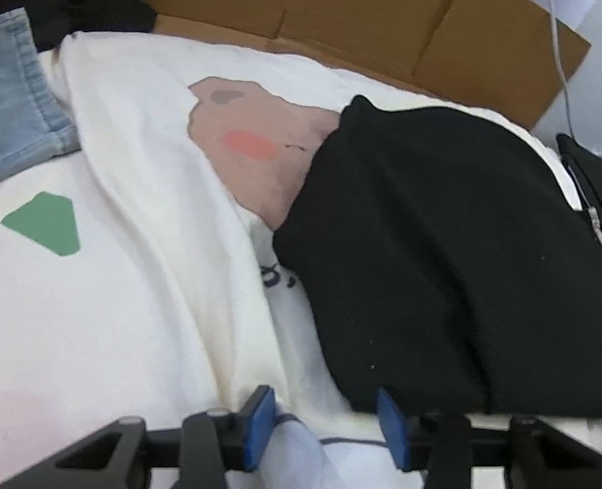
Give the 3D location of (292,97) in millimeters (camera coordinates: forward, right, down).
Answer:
(371, -10, -142)

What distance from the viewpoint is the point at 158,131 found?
27.2cm

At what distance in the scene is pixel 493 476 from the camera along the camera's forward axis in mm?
166

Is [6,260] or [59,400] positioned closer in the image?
[59,400]

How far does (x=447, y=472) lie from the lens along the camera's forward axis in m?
0.07

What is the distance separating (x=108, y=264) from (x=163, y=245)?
0.103ft

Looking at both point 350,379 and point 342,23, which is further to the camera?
point 342,23

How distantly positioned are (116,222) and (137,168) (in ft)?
0.15

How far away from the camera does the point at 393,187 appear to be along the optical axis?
269 mm

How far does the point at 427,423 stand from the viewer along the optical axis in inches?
3.83

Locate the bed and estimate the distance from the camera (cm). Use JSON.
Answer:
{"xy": [57, 308], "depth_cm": 16.6}

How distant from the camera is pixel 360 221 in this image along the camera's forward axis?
0.24m

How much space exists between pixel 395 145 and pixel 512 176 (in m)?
0.10

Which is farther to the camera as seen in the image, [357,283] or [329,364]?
[357,283]

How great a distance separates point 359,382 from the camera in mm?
179

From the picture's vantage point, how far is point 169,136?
0.27 meters

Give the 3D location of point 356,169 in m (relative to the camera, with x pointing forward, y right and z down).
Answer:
(0.272, 0.037, -0.052)

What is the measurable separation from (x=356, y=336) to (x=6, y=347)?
0.17m
